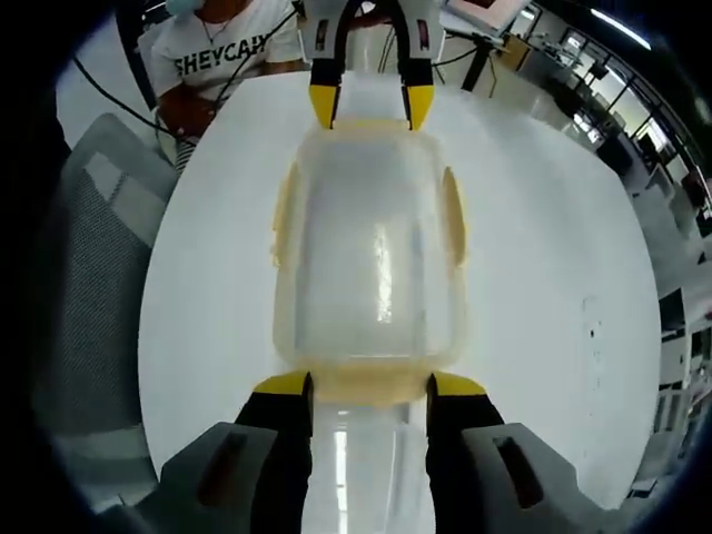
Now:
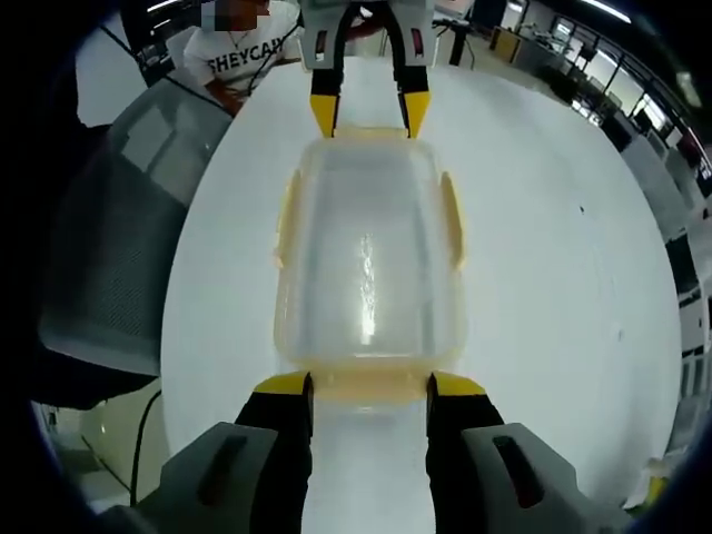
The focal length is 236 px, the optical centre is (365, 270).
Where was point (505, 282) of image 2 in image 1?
hidden
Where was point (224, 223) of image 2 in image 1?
[179, 374]
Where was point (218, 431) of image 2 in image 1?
on the gripper
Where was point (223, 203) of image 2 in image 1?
[171, 342]
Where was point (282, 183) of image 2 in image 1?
[235, 335]
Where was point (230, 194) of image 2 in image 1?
[177, 331]
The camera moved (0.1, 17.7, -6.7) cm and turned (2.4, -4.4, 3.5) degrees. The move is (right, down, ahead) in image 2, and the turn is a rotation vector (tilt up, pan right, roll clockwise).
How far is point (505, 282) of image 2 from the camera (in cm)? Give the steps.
In image 1: hidden, so can't triangulate
Estimated depth ≈ 21.2 cm
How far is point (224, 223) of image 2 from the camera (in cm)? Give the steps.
In image 1: (179, 374)
Lens distortion: too large to triangulate
Estimated depth ≈ 23.8 cm
